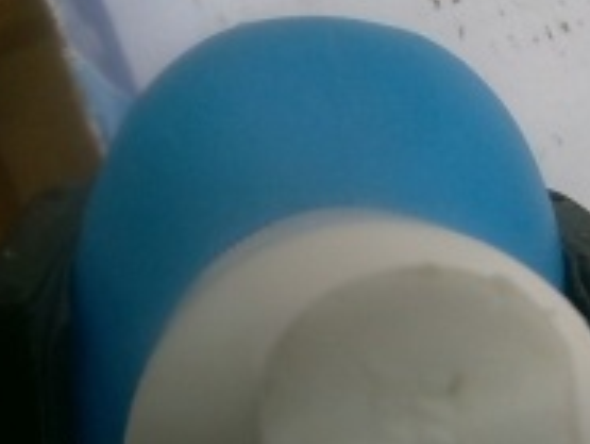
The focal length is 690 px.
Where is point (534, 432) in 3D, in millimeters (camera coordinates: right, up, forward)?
(19, -17, 59)

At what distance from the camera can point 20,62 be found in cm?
39.8

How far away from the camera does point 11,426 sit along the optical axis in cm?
7.5

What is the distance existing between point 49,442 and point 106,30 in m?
0.330

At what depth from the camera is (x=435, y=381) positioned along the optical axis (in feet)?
0.191

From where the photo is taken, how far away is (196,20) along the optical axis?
1.344 ft

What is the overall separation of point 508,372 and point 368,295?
13 millimetres

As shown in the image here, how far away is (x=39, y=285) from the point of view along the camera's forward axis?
0.252ft

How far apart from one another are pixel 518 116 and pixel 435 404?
0.404 meters

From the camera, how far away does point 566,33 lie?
0.431 metres

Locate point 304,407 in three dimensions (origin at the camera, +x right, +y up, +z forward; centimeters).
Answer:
(0.1, -1.5, 5.8)

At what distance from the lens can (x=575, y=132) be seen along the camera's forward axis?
1.440ft

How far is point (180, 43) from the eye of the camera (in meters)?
0.410

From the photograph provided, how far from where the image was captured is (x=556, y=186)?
0.442 metres

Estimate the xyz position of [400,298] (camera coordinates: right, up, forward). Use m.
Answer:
(0.009, -0.006, 0.060)
